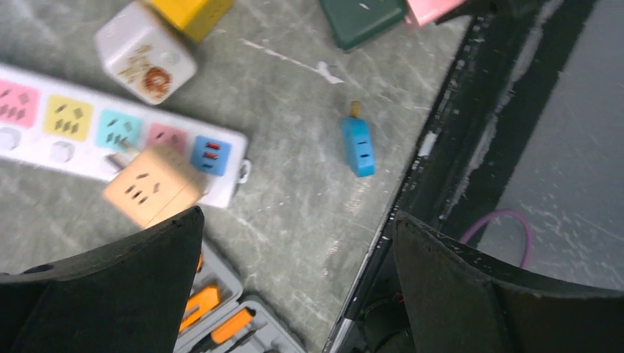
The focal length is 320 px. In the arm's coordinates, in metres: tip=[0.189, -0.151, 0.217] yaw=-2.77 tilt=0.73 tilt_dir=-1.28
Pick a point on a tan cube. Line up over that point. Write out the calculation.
Tan cube: pixel (150, 186)
Going straight down, the gripper lands at: (293, 163)
Error right in the picture: about -0.114 m
Error up in the picture: about -0.007 m
Picture right, in the arm's axes = (cos(yaw), sin(yaw)) = (cos(-2.77), sin(-2.77)) = (-0.932, -0.363)
Picture up, in the arm's axes = (-sin(yaw), cos(yaw)) = (0.363, -0.932)
Move = error right * picture right + error up * picture up = -0.114 * (-0.932, -0.363) + (-0.007) * (0.363, -0.932) = (0.104, 0.048) m
Goal = tip + move = (0.189, -0.151) + (0.104, 0.048) = (0.293, -0.103) m
Length of the move = sqrt(0.104^2 + 0.048^2) = 0.115 m
Lined up already (within 0.02 m)? 0.115 >= 0.02, so no
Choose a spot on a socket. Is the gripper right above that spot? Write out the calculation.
Socket: pixel (88, 151)
Going straight down, the gripper lands at: (293, 163)
Error right in the picture: about -0.188 m
Error up in the picture: about 0.018 m
Picture right, in the arm's axes = (cos(yaw), sin(yaw)) = (cos(-2.77), sin(-2.77)) = (-0.932, -0.363)
Picture up, in the arm's axes = (-sin(yaw), cos(yaw)) = (0.363, -0.932)
Move = error right * picture right + error up * picture up = -0.188 * (-0.932, -0.363) + 0.018 * (0.363, -0.932) = (0.182, 0.051) m
Goal = tip + move = (0.189, -0.151) + (0.182, 0.051) = (0.371, -0.100) m
Length of the move = sqrt(0.182^2 + 0.051^2) = 0.189 m
Lined up (within 0.02 m)? 0.189 >= 0.02, so no
